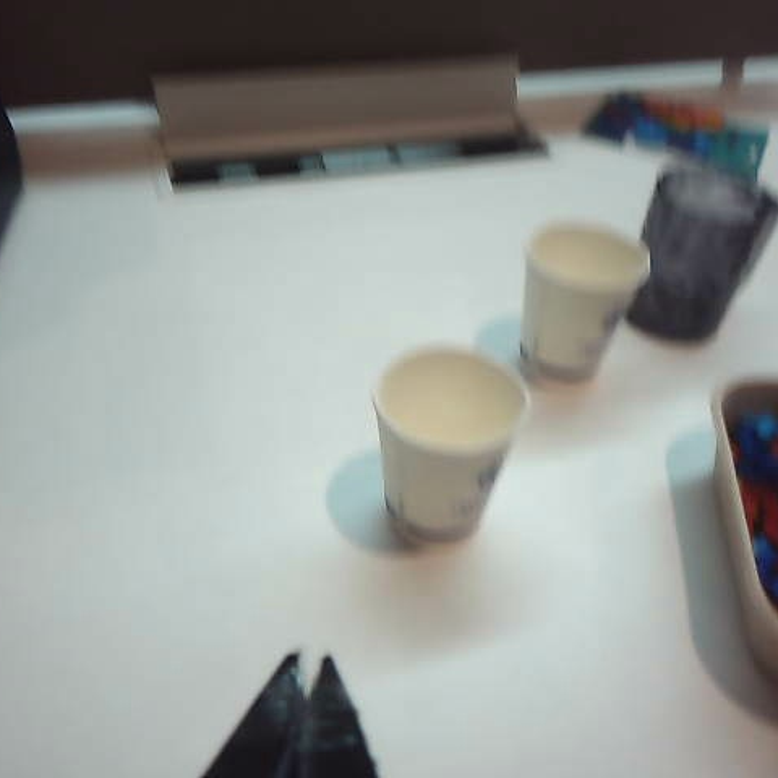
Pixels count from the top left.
Relative to the gripper, is the paper cup at pixel (453, 406) on the left?
(A) No (B) Yes
Answer:
A
From the tips of the fingers, how far forward along the approach axis is the paper cup at pixel (453, 406)?
(A) 27.5 cm (B) 51.4 cm (C) 96.1 cm
Answer:
A
